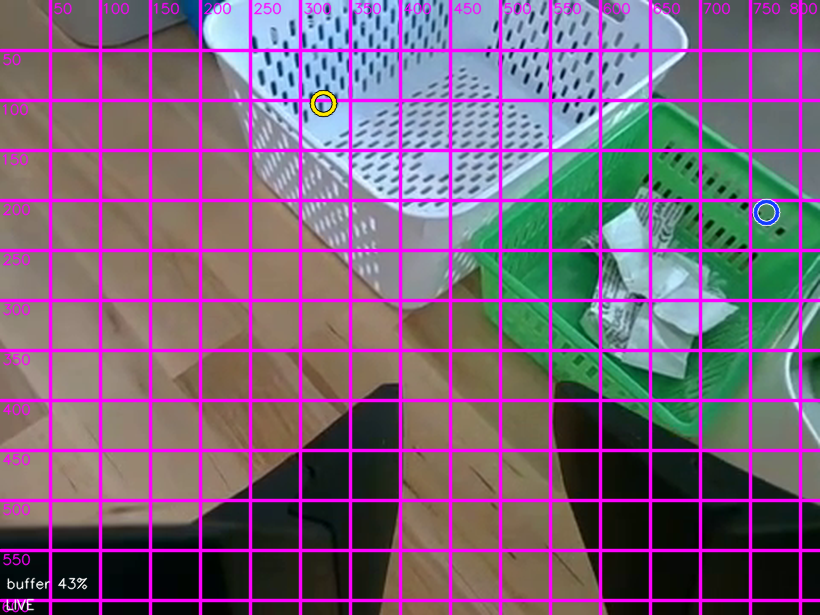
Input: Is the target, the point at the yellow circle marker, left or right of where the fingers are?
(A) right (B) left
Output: B
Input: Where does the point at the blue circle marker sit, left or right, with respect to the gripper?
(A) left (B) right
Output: B
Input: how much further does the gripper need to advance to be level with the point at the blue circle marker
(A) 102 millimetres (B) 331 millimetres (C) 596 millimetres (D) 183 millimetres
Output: D
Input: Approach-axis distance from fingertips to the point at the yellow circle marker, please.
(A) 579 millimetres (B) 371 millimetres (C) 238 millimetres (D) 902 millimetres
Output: C
